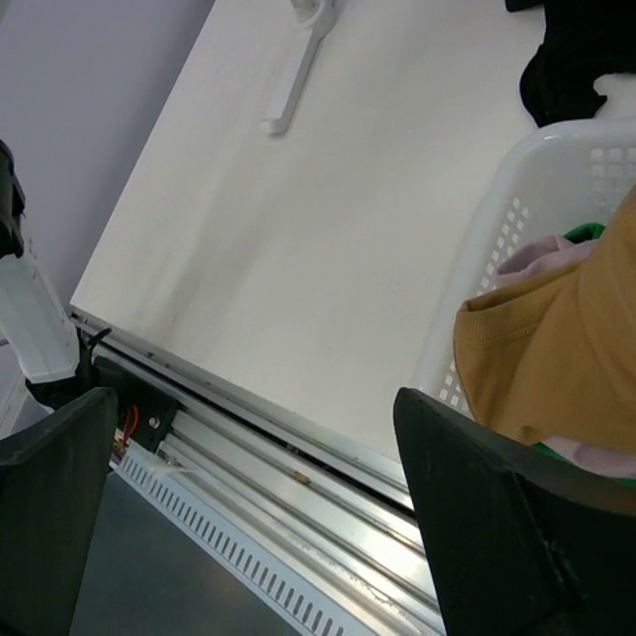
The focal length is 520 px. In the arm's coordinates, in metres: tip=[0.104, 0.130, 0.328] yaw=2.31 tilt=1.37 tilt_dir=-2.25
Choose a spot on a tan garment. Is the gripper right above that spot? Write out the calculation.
Tan garment: at (569, 351)
Spot straight below the gripper: (524, 500)
Offset right in the image ~ 0.064 m
Offset up in the image ~ 0.062 m
Image right, in the arm's axes = (cos(yaw), sin(yaw)) = (cos(2.31), sin(2.31)) = (-0.674, 0.739)
Image up, in the arm's axes = (-sin(yaw), cos(yaw)) = (-0.739, -0.674)
Move = offset right * image right + offset up * image up = 0.064 * (-0.674, 0.739) + 0.062 * (-0.739, -0.674) = (-0.089, 0.006) m
New position = tip + move = (0.104, 0.130) + (-0.089, 0.006) = (0.015, 0.136) m
Distance to move = sqrt((-0.089)**2 + 0.006**2) = 0.089 m
Lined up (within 0.02 m)? 0.089 >= 0.02, so no
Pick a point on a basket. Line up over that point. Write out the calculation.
Basket: at (566, 178)
Spot straight below the gripper: (524, 500)
Offset right in the image ~ 0.090 m
Offset up in the image ~ 0.194 m
Image right, in the arm's axes = (cos(yaw), sin(yaw)) = (cos(2.31), sin(2.31)) = (-0.674, 0.739)
Image up, in the arm's axes = (-sin(yaw), cos(yaw)) = (-0.739, -0.674)
Move = offset right * image right + offset up * image up = 0.090 * (-0.674, 0.739) + 0.194 * (-0.739, -0.674) = (-0.204, -0.064) m
New position = tip + move = (0.104, 0.130) + (-0.204, -0.064) = (-0.100, 0.066) m
Distance to move = sqrt((-0.204)**2 + (-0.064)**2) = 0.214 m
Lined up before the move (within 0.02 m)? 0.214 >= 0.02, so no
